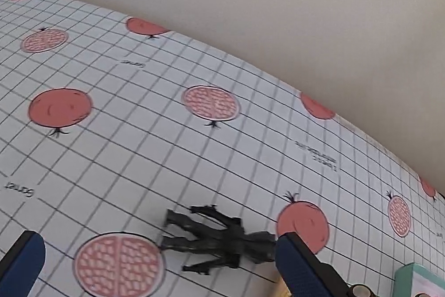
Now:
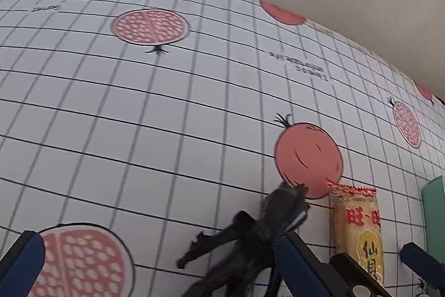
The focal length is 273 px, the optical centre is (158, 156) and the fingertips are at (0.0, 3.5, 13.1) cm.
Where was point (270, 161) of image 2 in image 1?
[272, 224]
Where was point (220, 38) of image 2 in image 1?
[260, 124]
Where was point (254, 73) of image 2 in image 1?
[279, 156]
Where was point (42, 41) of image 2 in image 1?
[128, 93]
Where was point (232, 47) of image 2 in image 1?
[268, 132]
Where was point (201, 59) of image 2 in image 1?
[242, 138]
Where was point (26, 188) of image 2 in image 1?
[103, 202]
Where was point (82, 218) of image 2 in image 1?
[139, 231]
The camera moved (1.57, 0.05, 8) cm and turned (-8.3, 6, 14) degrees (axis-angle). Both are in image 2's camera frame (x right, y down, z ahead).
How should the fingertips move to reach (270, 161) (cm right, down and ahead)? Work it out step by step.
In image 1: (272, 224)
Lens distortion: too large to triangulate
Depth by eye: about 18.0 cm
Right of the camera: about 7.8 cm
Down from the camera: about 0.4 cm
Offset = (right, down, depth) - fingertips = (7.8, 0.4, 18.0) - (0.0, 3.5, 13.1) = (7.8, -3.1, 4.9) cm
Between the fingers? no
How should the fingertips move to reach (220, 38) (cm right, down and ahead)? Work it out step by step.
In image 1: (260, 124)
Lens distortion: too large to triangulate
Depth by eye: about 23.5 cm
Right of the camera: about 5.8 cm
Down from the camera: about -11.0 cm
Offset = (right, down, depth) - fingertips = (5.8, -11.0, 23.5) - (0.0, 3.5, 13.1) = (5.8, -14.5, 10.4) cm
Between the fingers? no
